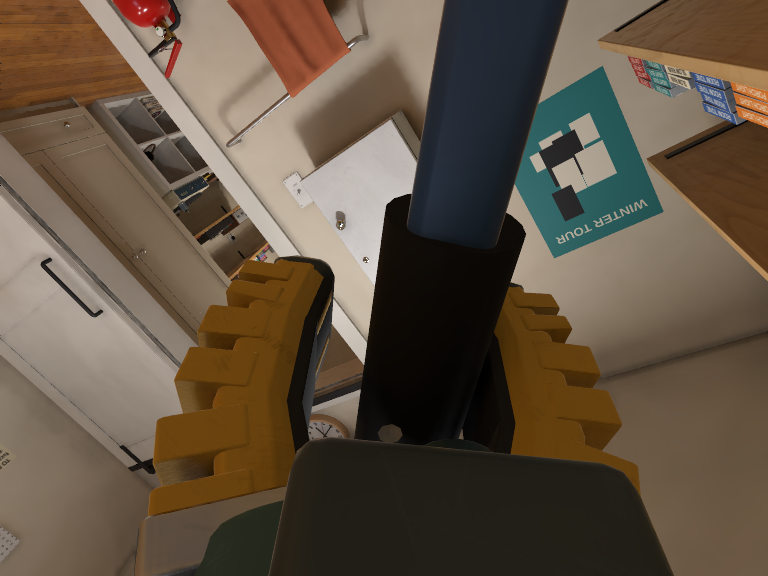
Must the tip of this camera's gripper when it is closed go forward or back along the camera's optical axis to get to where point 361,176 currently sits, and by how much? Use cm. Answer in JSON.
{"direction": "forward", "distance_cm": 121.6}

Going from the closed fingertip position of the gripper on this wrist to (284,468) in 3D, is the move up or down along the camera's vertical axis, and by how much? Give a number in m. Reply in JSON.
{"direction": "down", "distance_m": 0.018}

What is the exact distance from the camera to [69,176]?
2.659 m

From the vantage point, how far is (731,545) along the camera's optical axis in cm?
105.2

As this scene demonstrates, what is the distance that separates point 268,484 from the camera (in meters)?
0.074

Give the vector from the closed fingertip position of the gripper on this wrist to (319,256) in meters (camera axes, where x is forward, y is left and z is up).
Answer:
(1.575, 0.253, 0.135)

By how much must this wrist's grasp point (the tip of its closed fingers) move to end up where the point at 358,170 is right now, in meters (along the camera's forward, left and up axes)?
(1.208, 0.080, 0.370)

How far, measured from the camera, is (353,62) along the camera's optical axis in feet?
4.357

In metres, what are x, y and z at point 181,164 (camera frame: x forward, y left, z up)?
(3.727, 1.712, 1.044)

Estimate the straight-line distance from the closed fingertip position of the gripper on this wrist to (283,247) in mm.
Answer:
1630

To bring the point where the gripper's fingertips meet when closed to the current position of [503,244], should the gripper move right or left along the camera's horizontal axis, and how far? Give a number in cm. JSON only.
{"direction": "right", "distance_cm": 2.0}

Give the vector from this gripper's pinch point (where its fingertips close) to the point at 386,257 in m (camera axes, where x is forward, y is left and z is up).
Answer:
(-0.038, 0.003, 0.019)

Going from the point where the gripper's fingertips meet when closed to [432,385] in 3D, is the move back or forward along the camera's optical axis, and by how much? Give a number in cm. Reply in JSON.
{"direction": "back", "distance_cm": 3.0}

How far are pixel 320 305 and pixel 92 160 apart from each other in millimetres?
3402

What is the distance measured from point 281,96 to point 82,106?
231.9 centimetres

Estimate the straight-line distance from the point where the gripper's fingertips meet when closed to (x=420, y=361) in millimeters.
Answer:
34

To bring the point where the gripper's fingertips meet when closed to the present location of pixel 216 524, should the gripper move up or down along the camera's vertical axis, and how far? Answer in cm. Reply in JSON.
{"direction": "down", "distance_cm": 2.2}

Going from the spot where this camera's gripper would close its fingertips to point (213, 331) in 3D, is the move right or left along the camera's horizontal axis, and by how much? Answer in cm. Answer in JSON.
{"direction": "left", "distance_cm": 4.1}

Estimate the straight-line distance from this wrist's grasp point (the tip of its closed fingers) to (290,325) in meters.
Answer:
0.036

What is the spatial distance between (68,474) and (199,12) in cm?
260.6
